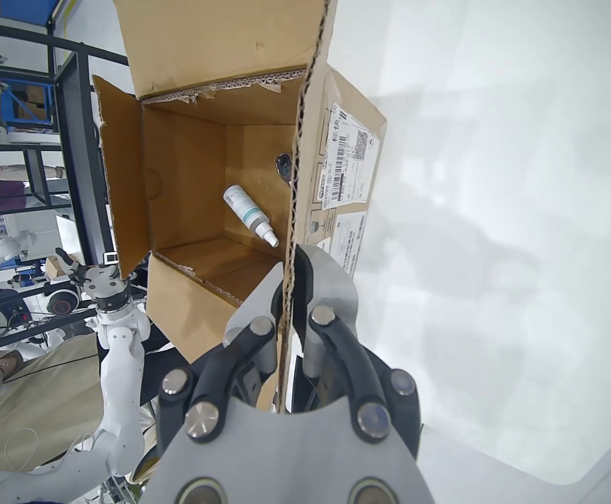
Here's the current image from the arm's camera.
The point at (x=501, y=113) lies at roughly 0.215 meters from the camera.
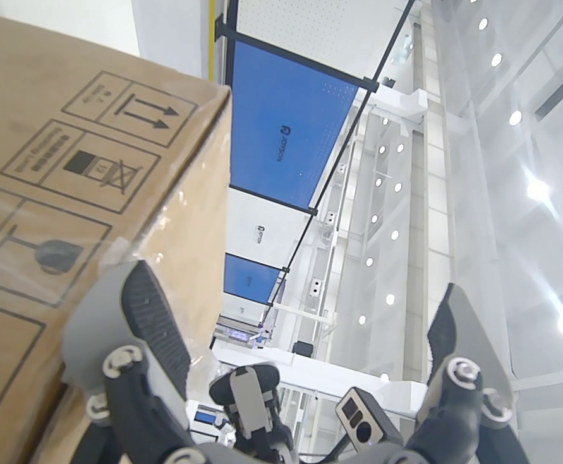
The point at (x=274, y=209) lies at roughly 3.331 meters from the camera.
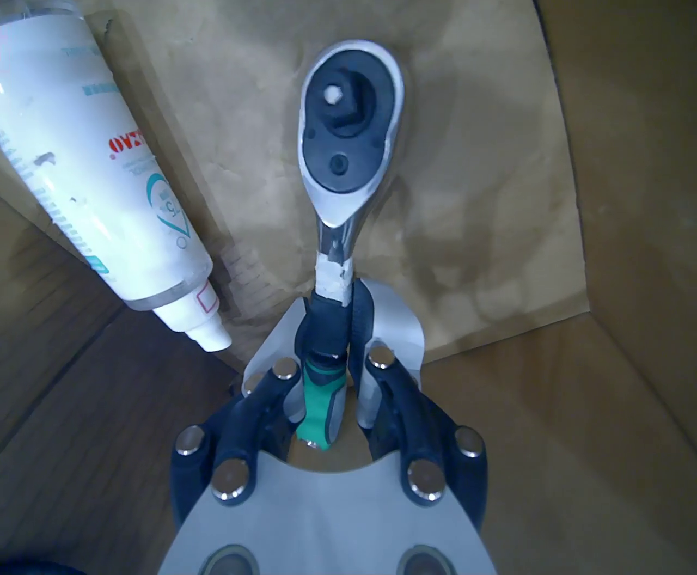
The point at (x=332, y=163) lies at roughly 0.084 meters from the camera.
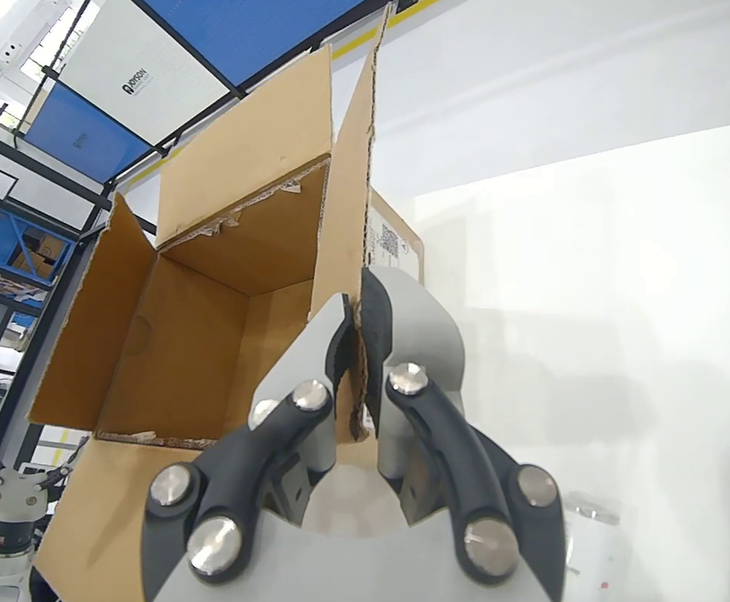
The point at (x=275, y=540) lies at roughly 0.065 meters from the camera.
